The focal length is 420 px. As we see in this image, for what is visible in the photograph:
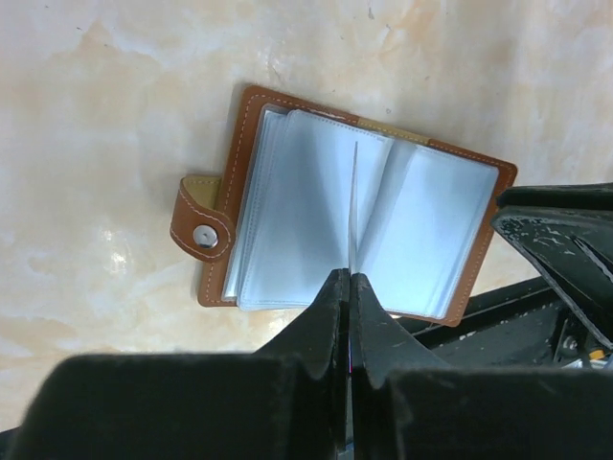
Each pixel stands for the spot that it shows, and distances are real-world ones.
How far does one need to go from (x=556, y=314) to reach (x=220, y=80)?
0.36m

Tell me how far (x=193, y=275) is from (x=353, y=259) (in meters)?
0.08

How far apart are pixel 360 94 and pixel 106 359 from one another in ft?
0.61

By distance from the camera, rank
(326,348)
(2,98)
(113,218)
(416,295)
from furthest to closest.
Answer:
(416,295), (113,218), (2,98), (326,348)

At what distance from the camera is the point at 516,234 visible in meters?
0.18

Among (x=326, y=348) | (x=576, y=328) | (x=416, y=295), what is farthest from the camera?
(x=576, y=328)

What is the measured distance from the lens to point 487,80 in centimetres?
22.9

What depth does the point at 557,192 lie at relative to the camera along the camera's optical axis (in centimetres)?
18.3

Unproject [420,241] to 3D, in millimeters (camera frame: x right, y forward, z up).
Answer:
(62, 220, -6)

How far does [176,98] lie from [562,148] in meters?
0.26

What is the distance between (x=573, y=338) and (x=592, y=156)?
185 millimetres

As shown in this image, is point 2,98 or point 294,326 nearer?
point 294,326

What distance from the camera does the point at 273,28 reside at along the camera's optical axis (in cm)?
17.2

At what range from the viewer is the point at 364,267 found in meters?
0.22

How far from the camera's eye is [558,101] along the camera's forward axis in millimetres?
262

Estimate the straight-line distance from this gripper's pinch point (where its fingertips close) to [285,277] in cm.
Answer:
6.3

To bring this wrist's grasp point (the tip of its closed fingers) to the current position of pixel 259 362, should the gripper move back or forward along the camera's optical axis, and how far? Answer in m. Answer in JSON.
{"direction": "back", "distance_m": 0.115}

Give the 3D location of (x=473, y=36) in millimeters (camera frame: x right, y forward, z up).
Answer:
(91, 215, 105)

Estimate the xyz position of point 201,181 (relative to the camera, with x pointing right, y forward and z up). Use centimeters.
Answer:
(-4.4, 18.1, 2.0)

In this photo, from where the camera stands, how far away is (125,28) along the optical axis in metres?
0.15

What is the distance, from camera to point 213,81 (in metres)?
0.17

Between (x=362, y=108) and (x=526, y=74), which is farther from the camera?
(x=526, y=74)

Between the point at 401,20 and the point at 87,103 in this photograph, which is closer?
the point at 87,103

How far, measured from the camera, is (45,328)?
17.9 cm

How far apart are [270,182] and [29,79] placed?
0.298 ft

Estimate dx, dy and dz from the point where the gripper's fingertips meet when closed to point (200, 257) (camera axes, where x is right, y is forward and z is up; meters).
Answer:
(-0.055, 0.013, 0.009)

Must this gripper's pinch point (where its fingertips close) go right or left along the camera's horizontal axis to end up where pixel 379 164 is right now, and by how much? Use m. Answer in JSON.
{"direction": "right", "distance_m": 0.022}
